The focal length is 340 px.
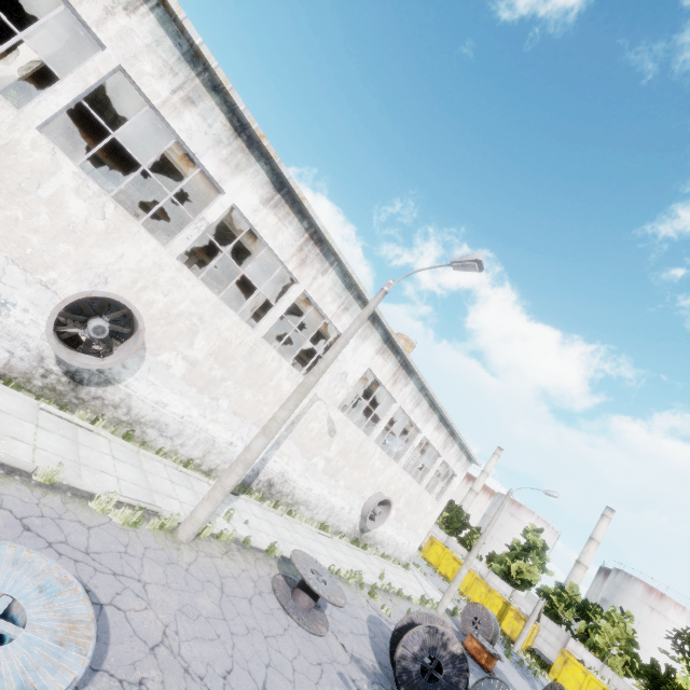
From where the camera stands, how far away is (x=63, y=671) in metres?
3.38

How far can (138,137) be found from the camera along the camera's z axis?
18938 mm

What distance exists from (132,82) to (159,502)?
36.6ft

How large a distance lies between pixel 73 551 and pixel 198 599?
2636mm

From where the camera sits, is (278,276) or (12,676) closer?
(12,676)

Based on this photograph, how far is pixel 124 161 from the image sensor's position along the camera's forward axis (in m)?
23.6

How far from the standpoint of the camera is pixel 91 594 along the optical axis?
544 cm

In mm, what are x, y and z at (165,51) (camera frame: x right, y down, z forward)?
(-4772, -7810, 9172)

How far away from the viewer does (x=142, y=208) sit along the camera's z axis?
2500 cm

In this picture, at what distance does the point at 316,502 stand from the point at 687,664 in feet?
46.4

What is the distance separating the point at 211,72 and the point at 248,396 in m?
10.5

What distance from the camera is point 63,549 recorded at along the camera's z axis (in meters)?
5.80

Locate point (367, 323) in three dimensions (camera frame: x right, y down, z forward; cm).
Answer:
(107, -101, 1664)

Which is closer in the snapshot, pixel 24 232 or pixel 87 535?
pixel 87 535

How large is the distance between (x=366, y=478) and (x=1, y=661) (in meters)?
18.3

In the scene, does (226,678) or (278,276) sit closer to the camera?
(226,678)

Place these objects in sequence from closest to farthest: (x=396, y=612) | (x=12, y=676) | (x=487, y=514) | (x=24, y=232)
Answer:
(x=12, y=676)
(x=24, y=232)
(x=396, y=612)
(x=487, y=514)

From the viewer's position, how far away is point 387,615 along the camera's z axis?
46.9 feet

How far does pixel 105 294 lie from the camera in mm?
9344

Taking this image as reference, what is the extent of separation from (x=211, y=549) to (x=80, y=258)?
28.1 feet

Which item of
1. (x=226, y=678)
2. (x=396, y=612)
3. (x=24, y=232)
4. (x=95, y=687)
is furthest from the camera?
(x=396, y=612)

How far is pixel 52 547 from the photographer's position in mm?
5691

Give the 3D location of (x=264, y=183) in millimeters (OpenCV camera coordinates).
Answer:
(-2736, -5489, 11750)
